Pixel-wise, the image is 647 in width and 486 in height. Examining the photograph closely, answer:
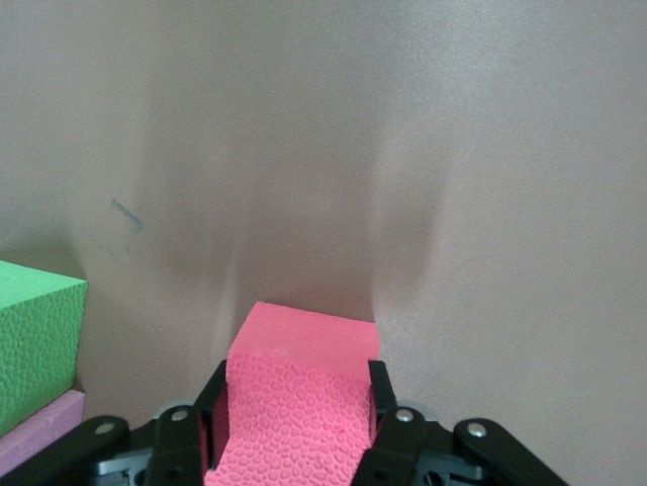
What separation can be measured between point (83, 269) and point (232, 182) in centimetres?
8.9

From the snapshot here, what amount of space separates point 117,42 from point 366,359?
0.603ft

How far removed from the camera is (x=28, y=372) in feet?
0.560

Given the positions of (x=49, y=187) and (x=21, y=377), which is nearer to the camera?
(x=21, y=377)

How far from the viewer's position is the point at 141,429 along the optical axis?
0.379 feet

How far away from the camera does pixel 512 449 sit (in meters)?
0.100

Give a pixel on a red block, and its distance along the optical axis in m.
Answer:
(298, 404), 0.137 m

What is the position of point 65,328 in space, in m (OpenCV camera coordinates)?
(-0.127, 0.039, 0.189)

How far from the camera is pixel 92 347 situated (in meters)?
0.202

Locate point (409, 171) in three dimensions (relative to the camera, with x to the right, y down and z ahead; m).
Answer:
(0.039, -0.035, 0.184)

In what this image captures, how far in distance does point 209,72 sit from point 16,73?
95 mm

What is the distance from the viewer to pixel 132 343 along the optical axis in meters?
0.201

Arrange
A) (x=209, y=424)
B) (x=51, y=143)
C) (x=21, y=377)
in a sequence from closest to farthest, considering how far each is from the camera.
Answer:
(x=209, y=424), (x=21, y=377), (x=51, y=143)

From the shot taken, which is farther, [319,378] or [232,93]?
[232,93]

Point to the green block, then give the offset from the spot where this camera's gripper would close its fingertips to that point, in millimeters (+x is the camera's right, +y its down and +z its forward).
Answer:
(36, 339), offset (-118, -21, 7)

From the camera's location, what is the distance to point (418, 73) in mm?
178

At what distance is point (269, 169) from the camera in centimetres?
18.7

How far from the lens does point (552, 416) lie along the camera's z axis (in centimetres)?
19.4
